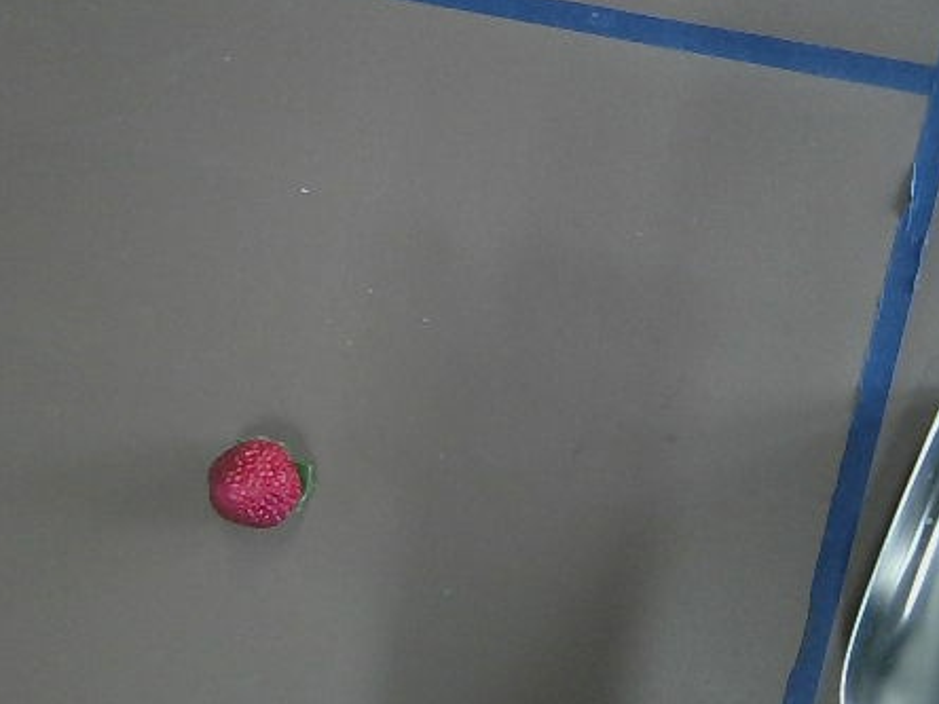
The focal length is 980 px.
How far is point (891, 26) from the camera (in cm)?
33.3
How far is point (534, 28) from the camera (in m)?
0.352
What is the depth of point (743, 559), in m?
0.337
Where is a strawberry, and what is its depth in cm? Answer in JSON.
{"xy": [256, 483], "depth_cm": 33.8}
